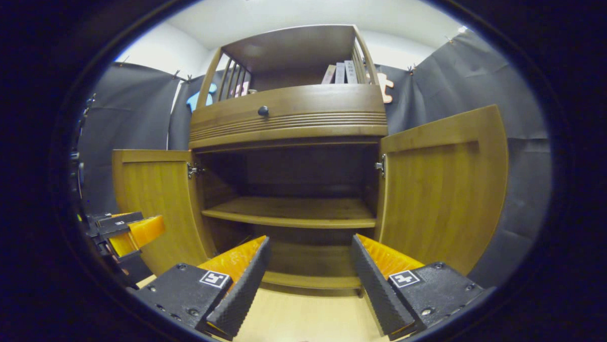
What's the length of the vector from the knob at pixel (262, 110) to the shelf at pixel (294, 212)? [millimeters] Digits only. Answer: 328
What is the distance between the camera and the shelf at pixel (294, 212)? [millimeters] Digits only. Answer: 468
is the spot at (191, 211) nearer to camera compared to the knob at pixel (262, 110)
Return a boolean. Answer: false
